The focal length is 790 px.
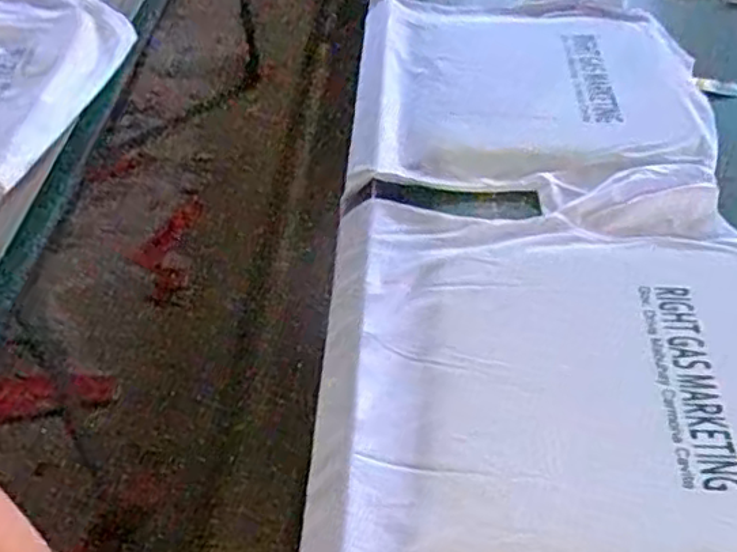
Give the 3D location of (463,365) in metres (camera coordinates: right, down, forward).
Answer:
(0.095, 0.089, 0.776)

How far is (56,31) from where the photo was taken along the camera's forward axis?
1.31m

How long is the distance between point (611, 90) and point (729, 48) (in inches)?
11.95

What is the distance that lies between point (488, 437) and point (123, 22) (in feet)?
3.15

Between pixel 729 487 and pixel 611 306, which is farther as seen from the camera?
pixel 611 306

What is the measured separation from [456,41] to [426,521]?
0.83 metres

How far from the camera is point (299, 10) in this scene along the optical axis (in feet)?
8.48

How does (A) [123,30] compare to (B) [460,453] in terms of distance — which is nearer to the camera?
(B) [460,453]

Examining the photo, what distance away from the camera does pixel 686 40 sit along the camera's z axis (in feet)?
4.16

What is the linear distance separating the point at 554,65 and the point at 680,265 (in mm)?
451

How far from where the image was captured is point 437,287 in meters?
0.85

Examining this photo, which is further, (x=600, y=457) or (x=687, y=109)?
(x=687, y=109)

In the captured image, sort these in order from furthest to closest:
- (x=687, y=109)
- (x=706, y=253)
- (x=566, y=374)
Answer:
(x=687, y=109)
(x=706, y=253)
(x=566, y=374)

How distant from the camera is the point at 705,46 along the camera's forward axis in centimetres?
125.9

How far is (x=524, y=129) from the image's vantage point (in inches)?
41.73

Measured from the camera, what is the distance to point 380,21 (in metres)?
1.33

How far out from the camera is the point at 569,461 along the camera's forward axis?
0.69m

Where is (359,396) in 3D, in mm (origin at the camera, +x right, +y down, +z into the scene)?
(-7, 113, 737)

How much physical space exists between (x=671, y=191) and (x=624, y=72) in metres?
0.29

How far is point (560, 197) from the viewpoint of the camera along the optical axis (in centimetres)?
95.5

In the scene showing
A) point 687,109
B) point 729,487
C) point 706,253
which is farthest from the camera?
point 687,109

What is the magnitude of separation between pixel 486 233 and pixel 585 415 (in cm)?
27.9

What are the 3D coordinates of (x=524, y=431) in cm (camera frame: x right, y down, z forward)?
(14.5, 14.5, 71.4)
